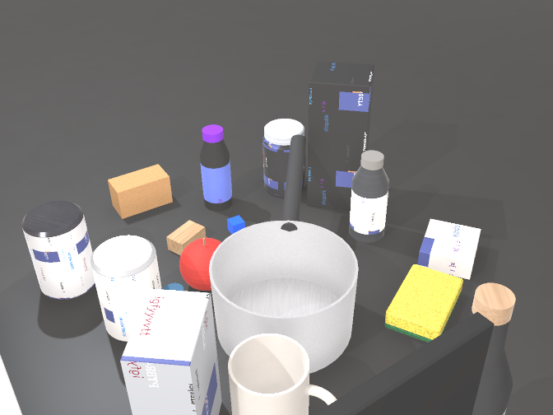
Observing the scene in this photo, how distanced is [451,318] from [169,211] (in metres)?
0.444

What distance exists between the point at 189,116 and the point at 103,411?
26.51 inches

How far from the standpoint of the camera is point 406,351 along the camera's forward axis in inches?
30.33

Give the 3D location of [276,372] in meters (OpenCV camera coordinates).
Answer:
(0.000, 0.172, 0.687)

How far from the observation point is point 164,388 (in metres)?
0.571

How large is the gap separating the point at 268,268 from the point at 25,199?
1.427ft

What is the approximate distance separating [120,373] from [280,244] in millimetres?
247

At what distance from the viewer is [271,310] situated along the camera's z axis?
2.697ft

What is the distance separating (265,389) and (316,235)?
0.206 meters

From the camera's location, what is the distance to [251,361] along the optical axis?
671mm

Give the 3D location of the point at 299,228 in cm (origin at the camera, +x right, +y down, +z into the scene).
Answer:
(2.8, 2.6, 82.2)

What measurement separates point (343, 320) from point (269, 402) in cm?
16.3

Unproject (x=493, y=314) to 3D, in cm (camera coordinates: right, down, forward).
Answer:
(16.5, 8.1, 50.3)

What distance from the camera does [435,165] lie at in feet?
3.607

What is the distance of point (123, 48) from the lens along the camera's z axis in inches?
60.55

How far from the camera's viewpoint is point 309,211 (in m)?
0.999

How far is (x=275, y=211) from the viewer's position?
3.283ft

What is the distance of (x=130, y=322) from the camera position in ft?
2.509
